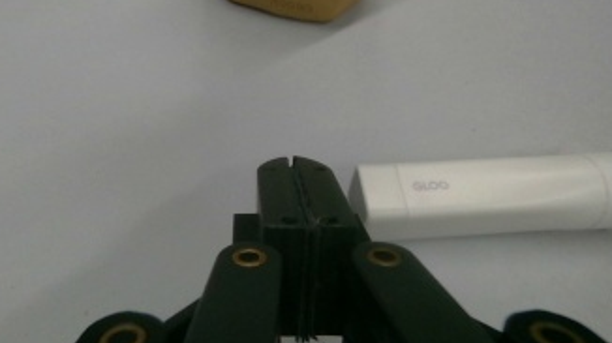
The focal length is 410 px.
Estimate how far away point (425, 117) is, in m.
0.17
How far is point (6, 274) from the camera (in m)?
0.13
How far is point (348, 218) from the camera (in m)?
0.08
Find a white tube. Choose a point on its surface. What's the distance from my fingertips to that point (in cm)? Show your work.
Where the fingertips would meet: at (283, 195), depth ≈ 11.4 cm
White tube: at (423, 201), depth ≈ 12.1 cm
Forward = object depth − fingertip depth = 12.1 − 11.4 = 0.7 cm
Right of the fingertips ≈ 4.2 cm
Down from the fingertips ≈ 0.2 cm
Distance = √(forward² + right² + down²) = √(0.7² + 4.2² + 0.2²) = 4.3 cm
